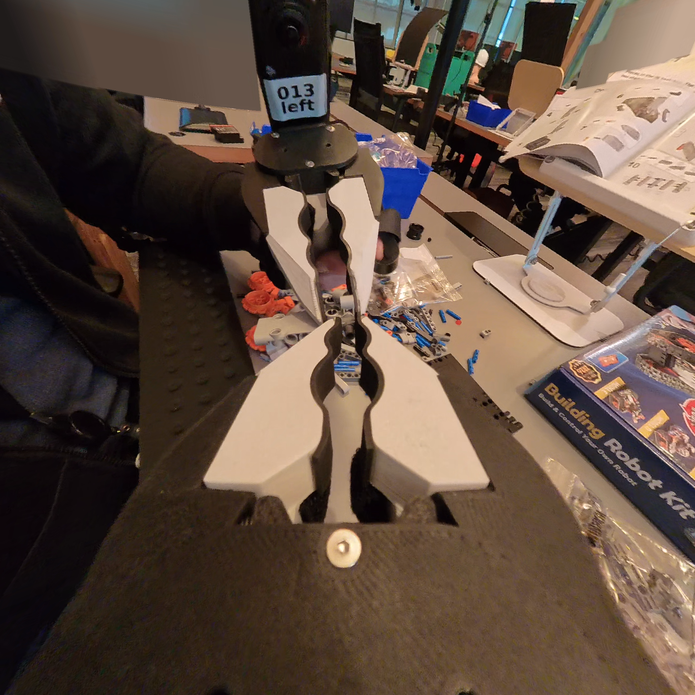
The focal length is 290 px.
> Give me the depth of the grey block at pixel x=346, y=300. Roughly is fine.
Looks like 0.15 metres.
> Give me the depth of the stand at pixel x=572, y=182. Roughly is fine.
Looks like 0.39 metres.
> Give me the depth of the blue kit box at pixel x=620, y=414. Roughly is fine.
Looks like 0.27 metres.
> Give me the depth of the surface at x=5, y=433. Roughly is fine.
Looks like 0.19 metres.
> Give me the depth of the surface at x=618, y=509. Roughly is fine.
Looks like 0.27 metres.
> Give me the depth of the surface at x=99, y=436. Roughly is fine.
Looks like 0.24 metres.
